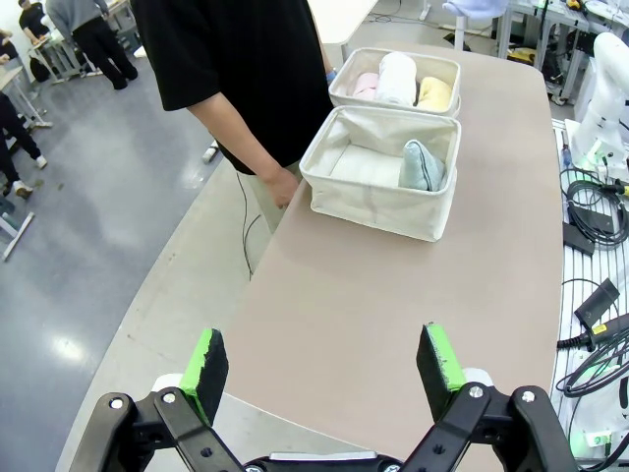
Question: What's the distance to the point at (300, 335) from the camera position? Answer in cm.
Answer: 61.3 centimeters.

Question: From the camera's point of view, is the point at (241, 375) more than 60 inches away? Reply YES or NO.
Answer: NO.

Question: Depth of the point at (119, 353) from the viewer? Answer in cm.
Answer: 157.1 centimeters.

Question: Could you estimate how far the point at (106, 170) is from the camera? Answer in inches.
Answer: 93.8 inches.

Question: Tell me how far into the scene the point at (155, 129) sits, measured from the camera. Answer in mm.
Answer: 2532 millimeters.

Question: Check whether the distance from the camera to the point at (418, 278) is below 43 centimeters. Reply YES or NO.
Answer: NO.

